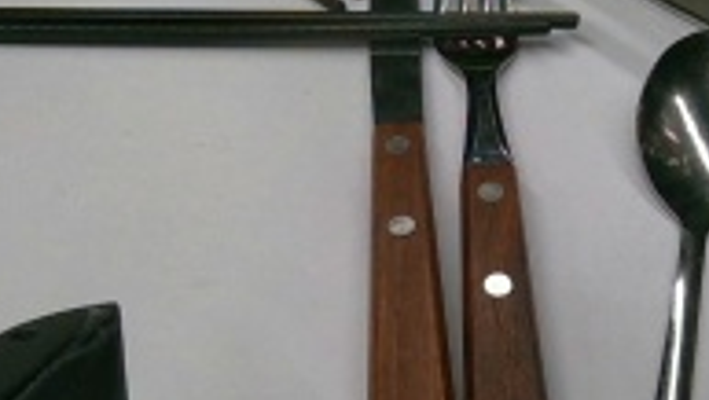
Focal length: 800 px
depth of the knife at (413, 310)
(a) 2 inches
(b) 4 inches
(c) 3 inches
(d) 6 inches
d
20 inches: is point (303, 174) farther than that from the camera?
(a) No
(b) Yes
a
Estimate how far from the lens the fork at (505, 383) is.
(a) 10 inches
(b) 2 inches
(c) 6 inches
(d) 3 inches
c
